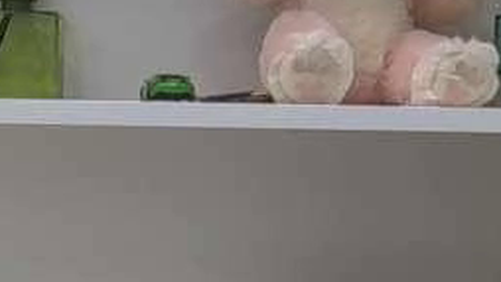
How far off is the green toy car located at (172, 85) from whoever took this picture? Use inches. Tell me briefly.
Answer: Estimated at 24.7 inches.
